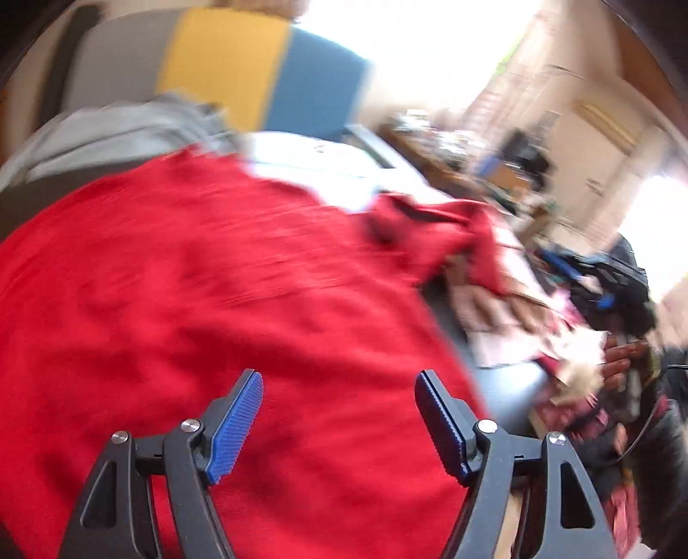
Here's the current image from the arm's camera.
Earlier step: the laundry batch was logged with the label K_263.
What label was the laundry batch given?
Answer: The laundry batch was labelled K_263.
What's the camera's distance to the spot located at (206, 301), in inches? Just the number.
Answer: 7.6
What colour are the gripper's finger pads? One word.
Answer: Blue
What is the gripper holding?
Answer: Nothing, its jaws are open
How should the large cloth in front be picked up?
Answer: Pinch an edge and lift gently
